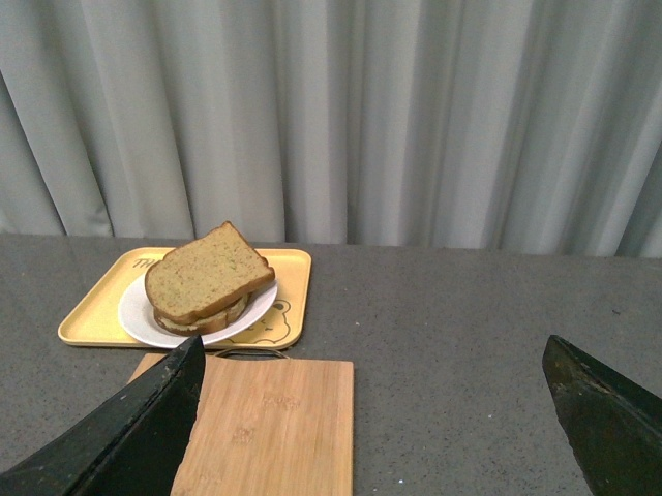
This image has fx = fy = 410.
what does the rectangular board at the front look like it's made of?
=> It looks like it's made of wood or bamboo.
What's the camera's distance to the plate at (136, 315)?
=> around 515 mm
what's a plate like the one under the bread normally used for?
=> It's used for serving and holding food.
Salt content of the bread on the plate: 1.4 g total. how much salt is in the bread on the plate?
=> 1.4 g
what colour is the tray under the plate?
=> Yellow
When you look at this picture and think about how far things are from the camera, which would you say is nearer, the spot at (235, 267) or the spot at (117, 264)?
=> the spot at (235, 267)
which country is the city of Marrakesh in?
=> Morocco
